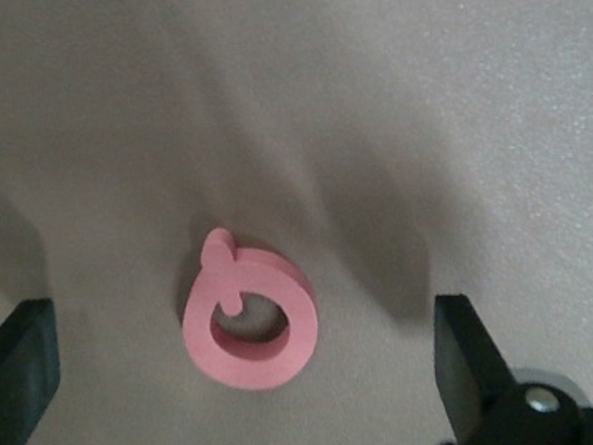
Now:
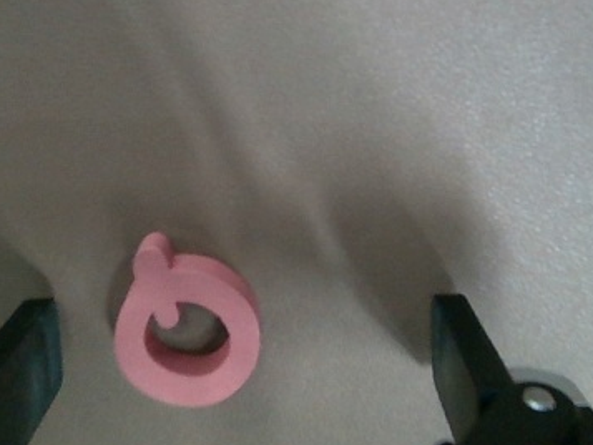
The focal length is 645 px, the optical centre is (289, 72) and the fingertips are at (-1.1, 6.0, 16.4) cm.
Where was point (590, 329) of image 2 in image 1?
out of view
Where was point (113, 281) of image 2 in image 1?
[181, 272]
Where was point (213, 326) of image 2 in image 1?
[273, 314]
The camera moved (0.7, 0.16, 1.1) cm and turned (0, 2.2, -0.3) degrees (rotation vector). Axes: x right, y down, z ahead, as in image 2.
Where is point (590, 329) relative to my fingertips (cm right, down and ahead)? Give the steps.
Match in image 1: out of view, so can't triangulate
Depth by eye: about 14.6 cm
Right of the camera = (x - centre x) * depth / focal length = (590 - 289) * 14.6 / 645 = 6.8 cm
Down from the camera = (y - centre y) * depth / focal length = (329 - 72) * 14.6 / 645 = 5.8 cm
From the fingertips = (right, down, depth) - fingertips = (6.8, 5.8, 14.6) - (-1.1, 6.0, 16.4) = (7.9, -0.2, -1.8) cm
Between the fingers? no
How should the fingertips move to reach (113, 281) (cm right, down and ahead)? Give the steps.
Match in image 1: (181, 272)
Lens distortion: small
With the camera's turn undone = (181, 272) rotated by (0, -2.2, 0.3) degrees = (154, 273)
Parallax in x = 154 - 113 = 41 px
Pixels from centre = 154 - 289 = -135 px
Depth = (focal length * move right - pixels from centre * move ahead) / parallax = (645 * 0.7 - (-135) * 1.1) / 41 = (451.5 - (-148.5)) / 41 = 600 / 41 = 14.6 cm
Right of the camera = (x - centre x) * depth / focal length = (113 - 289) * 14.6 / 645 = -4.0 cm
Down from the camera = (y - centre y) * depth / focal length = (281 - 72) * 14.6 / 645 = 4.7 cm
From the fingertips = (right, down, depth) - fingertips = (-4.0, 4.7, 14.6) - (-1.1, 6.0, 16.4) = (-2.9, -1.3, -1.8) cm
Between the fingers? maybe
